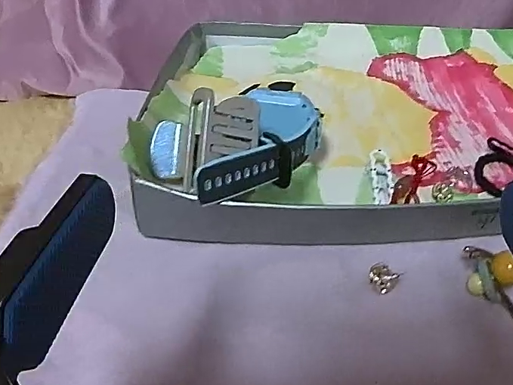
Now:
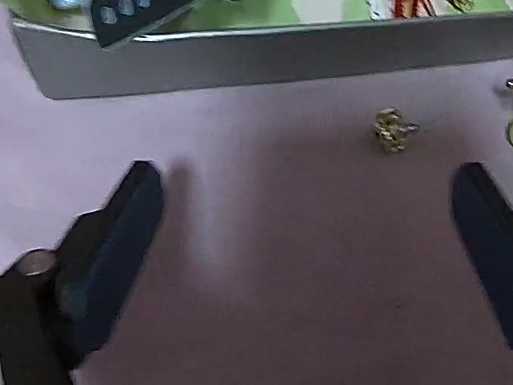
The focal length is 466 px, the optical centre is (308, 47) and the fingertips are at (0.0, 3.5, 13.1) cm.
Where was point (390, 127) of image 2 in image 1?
[381, 276]
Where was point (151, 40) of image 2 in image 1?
[228, 204]
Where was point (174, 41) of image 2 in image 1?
[242, 207]
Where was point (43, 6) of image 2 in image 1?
[149, 173]
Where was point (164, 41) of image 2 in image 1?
[236, 206]
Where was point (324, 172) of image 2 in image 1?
[333, 299]
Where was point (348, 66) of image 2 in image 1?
[355, 236]
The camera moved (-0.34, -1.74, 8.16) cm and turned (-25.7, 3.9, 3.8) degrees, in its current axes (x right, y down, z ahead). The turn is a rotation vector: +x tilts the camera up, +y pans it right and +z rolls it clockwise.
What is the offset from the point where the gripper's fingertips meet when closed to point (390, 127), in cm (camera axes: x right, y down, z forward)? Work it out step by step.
In image 1: (381, 276)
Lens distortion: too large to triangulate
Depth ≈ 14.9 cm
Right of the camera = (x - centre x) × depth / focal length = (390 - 308) × 14.9 / 466 = 2.6 cm
Down from the camera = (y - centre y) × depth / focal length = (127 - 47) × 14.9 / 466 = 2.6 cm
Offset = (right, down, depth) - fingertips = (2.6, 2.6, 14.9) - (0.0, 3.5, 13.1) = (2.6, -0.9, 1.8) cm
Would the fingertips close on that exact spot? no
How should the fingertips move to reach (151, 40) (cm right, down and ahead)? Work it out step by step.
In image 1: (228, 204)
Lens distortion: small
Corrected for the turn = (228, 204) rotated by (25.7, -3.9, -3.8) degrees = (202, -4)
Parallax in x = 202 - 151 = 51 px
Pixels from centre = 202 - 308 = -106 px
Depth = (focal length × move right - pixels from centre × move ahead) / parallax = (466 × (-0.34) - (-106) × 8.16) / 51 = (-158.44 - (-864.96)) / 51 = 706.52 / 51 = 13.9 cm
Right of the camera ≈ -4.9 cm
Down from the camera ≈ -0.2 cm
Offset = (right, down, depth) - fingertips = (-4.9, -0.2, 13.9) - (0.0, 3.5, 13.1) = (-4.9, -3.7, 0.8) cm
Would the fingertips close on that exact spot? no
